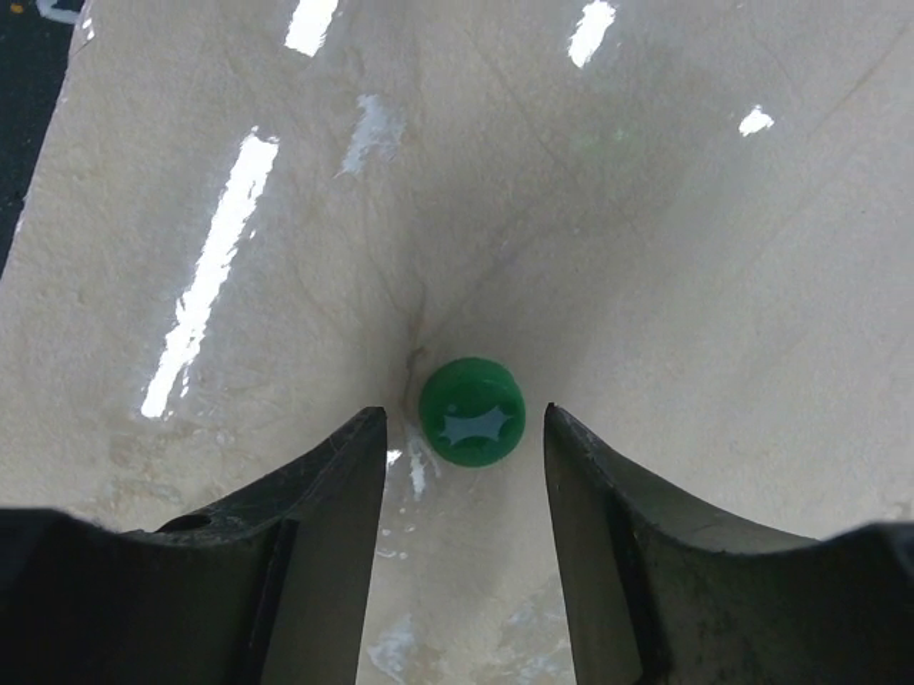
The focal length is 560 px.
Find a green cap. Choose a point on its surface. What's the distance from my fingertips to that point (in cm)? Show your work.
Where the fingertips would meet: pixel (463, 418), depth ≈ 14.9 cm
Green cap: pixel (471, 411), depth ≈ 15.4 cm
Ahead = object depth - fingertip depth = 15.4 - 14.9 = 0.5 cm
Right of the fingertips ≈ 0.2 cm
Down from the fingertips ≈ -0.1 cm
Total distance = sqrt(ahead^2 + right^2 + down^2) = sqrt(0.5^2 + 0.2^2 + (-0.1)^2) = 0.5 cm
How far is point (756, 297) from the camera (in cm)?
17.0
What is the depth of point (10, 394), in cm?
14.9
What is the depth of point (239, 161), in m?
0.14
